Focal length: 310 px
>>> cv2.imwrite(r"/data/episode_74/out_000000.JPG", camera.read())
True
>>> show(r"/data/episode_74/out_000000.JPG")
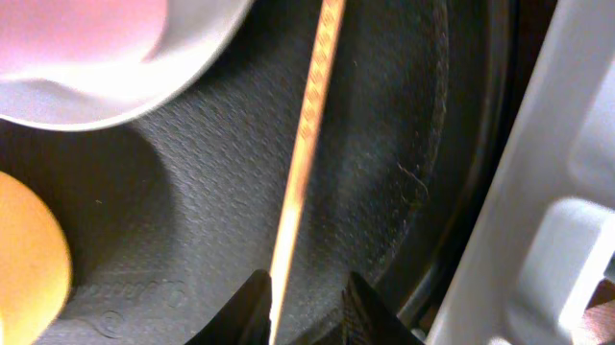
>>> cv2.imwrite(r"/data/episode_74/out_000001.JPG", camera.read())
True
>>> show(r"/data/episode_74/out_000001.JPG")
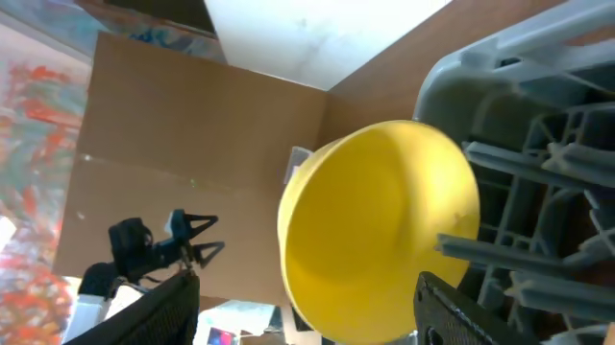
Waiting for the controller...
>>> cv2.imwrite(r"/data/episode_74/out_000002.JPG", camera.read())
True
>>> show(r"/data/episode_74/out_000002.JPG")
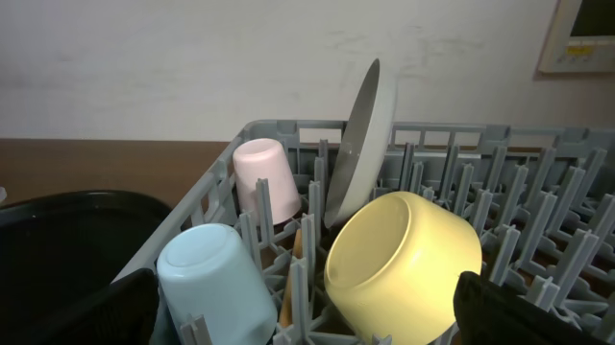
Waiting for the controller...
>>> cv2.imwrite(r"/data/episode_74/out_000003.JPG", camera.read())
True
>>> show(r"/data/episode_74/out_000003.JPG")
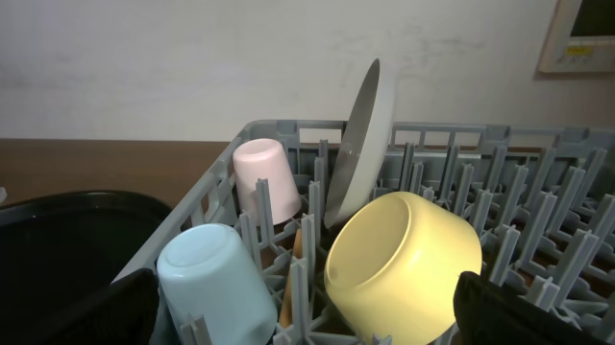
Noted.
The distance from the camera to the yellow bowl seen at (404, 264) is 7.2 inches.
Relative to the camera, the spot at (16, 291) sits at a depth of 12.2 inches.
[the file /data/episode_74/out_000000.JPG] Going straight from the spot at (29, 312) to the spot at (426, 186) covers 7.0 inches.
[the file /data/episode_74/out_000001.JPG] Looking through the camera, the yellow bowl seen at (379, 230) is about 8.0 inches away.
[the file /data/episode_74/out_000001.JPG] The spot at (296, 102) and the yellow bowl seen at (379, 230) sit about 36.7 inches from each other.
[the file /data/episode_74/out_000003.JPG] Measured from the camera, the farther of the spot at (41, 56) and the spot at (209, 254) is the spot at (41, 56).
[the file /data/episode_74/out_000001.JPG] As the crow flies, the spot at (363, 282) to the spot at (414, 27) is 18.6 inches.
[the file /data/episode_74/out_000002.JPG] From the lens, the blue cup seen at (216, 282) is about 7.5 inches away.
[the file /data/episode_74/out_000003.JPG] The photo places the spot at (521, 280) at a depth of 11.2 inches.
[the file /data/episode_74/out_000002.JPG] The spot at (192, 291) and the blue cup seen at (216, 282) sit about 0.6 inches from each other.
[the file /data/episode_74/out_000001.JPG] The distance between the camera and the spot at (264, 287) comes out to 44.4 inches.
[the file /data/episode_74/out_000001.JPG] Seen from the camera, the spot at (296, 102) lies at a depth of 42.8 inches.
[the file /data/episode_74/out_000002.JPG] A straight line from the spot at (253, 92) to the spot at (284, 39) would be 4.5 inches long.
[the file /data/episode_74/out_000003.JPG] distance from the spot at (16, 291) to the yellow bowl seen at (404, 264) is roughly 14.8 inches
